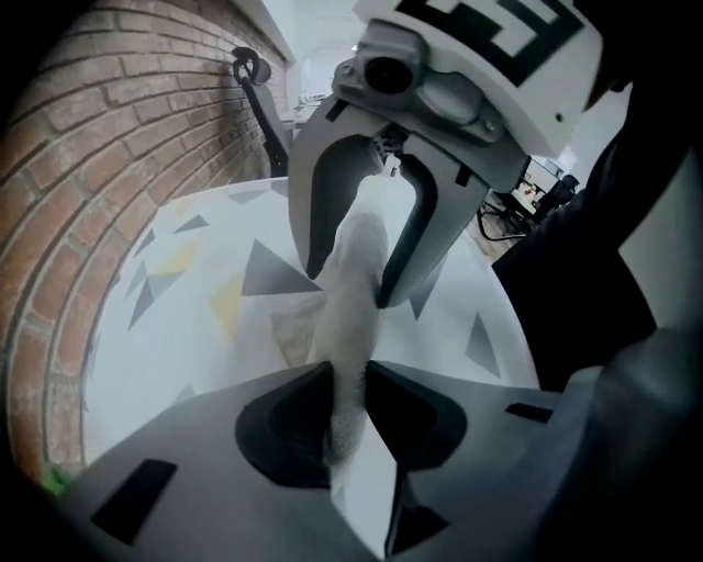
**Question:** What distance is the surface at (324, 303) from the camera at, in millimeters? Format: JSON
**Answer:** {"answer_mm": 154}

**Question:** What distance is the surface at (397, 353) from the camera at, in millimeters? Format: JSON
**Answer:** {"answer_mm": 133}

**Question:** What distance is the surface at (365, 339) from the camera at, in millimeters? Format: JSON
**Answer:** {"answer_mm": 107}

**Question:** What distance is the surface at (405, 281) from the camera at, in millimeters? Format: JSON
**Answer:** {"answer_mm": 94}

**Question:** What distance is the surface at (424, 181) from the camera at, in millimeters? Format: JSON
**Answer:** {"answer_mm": 71}

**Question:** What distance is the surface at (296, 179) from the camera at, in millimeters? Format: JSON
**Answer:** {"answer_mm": 84}

